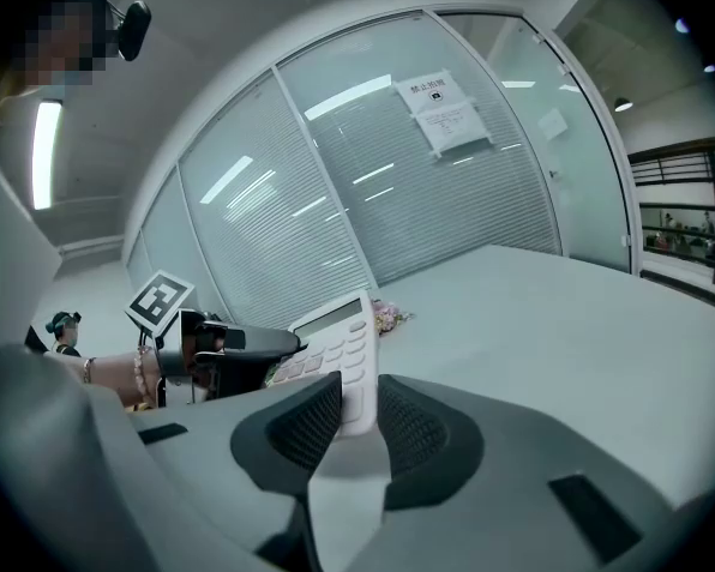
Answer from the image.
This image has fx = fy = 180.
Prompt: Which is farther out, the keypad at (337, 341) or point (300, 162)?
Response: Point (300, 162)

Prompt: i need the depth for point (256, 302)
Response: 115.0 centimetres

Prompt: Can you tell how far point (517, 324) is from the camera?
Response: 24.7 centimetres

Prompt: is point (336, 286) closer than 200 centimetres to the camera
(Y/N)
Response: Y

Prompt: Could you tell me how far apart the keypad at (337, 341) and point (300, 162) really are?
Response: 105.4 centimetres

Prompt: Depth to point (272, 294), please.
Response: 110.3 centimetres

